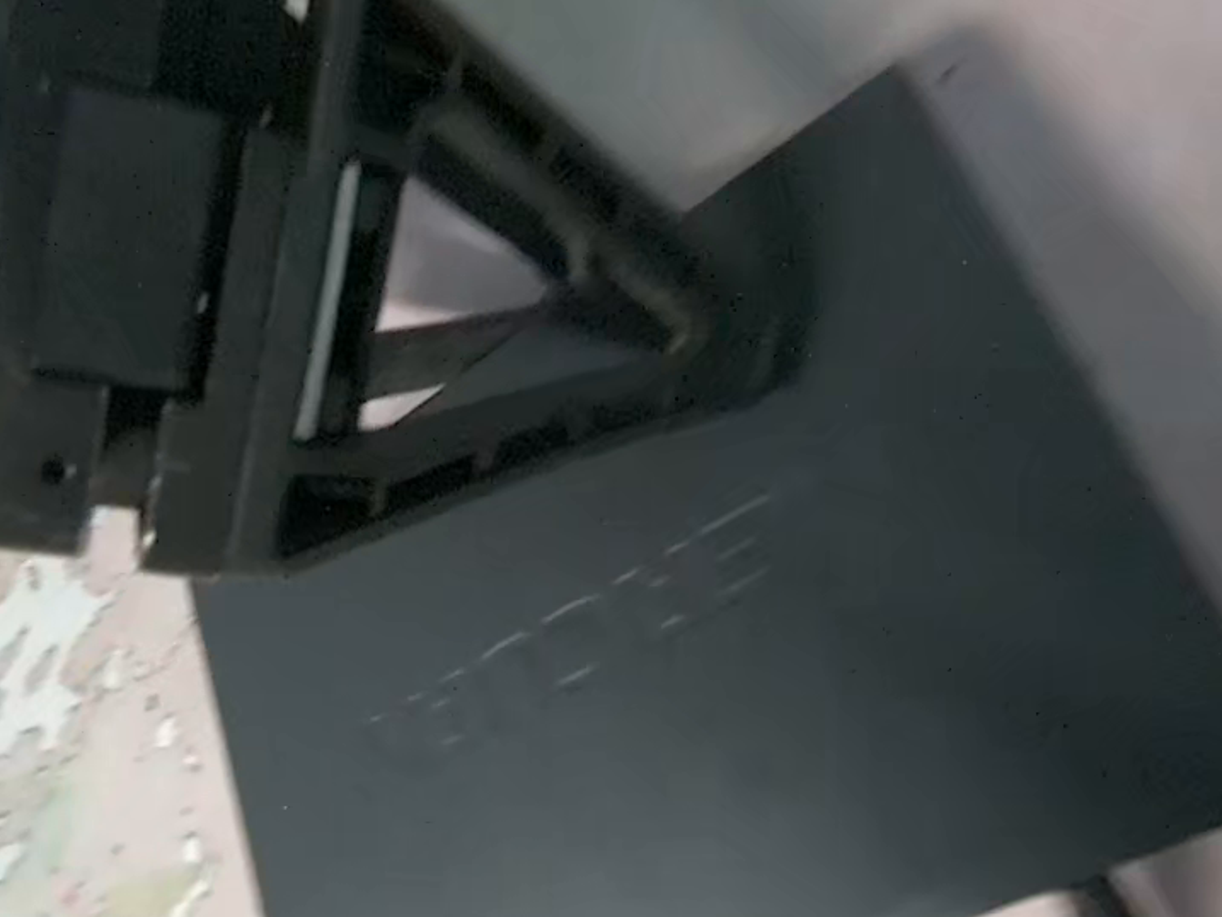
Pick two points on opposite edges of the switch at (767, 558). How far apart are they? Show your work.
Physical size ≈ 15.3 cm
Edge pixels: (231, 762), (1119, 426)
Size in pixels = √((1119 - 231)² + (762 - 426)²) = 949 px
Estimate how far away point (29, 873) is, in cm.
28.8
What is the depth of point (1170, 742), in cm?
13.4
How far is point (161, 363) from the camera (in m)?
0.119
